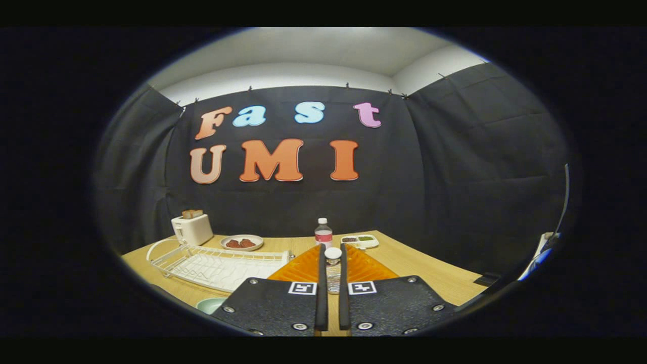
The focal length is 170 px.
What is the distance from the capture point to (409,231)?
89.2 cm

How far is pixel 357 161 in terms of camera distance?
87.1cm

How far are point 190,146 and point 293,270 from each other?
1.127m

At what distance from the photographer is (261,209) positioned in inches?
31.37

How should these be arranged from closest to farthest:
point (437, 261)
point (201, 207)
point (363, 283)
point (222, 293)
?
point (363, 283) → point (222, 293) → point (437, 261) → point (201, 207)

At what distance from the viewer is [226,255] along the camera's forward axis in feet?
1.617

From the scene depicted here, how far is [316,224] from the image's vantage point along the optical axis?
2.737 feet

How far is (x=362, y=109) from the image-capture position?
35.11 inches

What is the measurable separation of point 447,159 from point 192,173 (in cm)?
147.4

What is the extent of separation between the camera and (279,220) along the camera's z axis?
808 mm

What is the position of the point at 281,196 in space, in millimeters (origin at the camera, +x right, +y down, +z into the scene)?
(-234, 45, 813)

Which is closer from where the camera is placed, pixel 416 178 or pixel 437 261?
pixel 437 261

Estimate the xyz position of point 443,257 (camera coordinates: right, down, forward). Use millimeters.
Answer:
(694, 470, 727)

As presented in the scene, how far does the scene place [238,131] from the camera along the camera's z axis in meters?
0.792

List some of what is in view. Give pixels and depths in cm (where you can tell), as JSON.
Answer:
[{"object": "orange ribbed basket", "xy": [303, 268], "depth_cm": 9.6}, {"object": "white toaster", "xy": [192, 228], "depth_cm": 48.7}, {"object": "red label", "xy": [323, 233], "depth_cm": 52.8}, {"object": "wooden table", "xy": [429, 273], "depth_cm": 34.3}, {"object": "pale green plate", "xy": [210, 305]}, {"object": "white cap", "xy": [332, 254]}]

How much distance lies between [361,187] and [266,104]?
0.791 metres

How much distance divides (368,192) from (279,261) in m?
0.601

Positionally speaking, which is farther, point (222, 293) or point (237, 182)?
point (237, 182)
